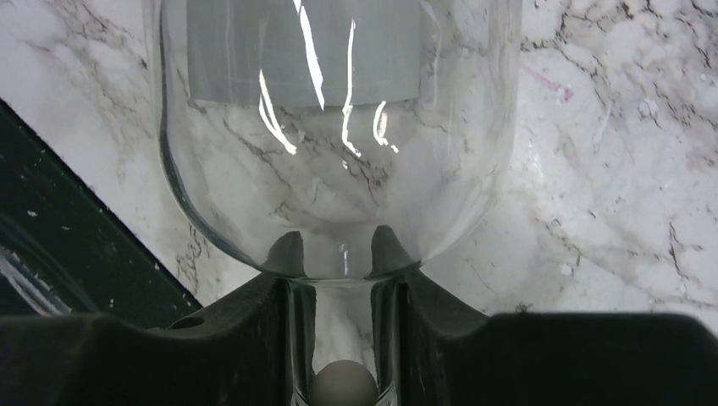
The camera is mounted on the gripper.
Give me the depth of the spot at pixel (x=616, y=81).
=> 14.4 cm
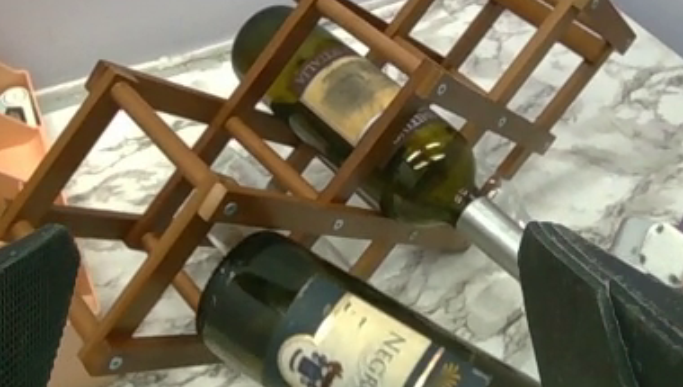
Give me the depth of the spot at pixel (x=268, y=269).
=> 40.5 cm
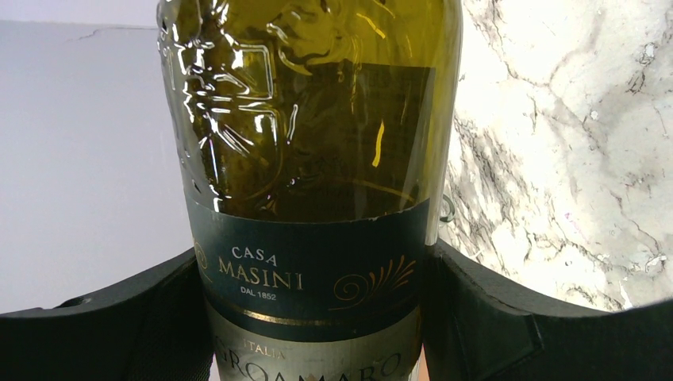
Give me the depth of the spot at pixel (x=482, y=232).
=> 34.3 cm
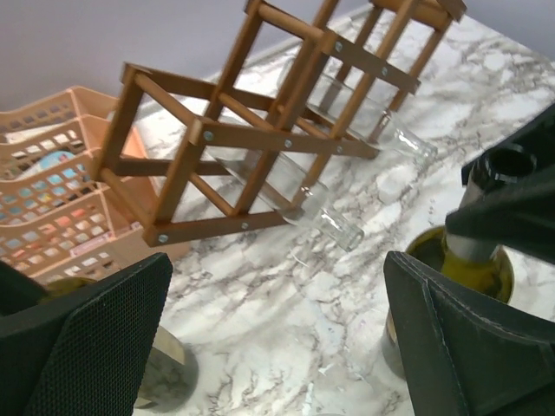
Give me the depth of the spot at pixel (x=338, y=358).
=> 40.5 cm
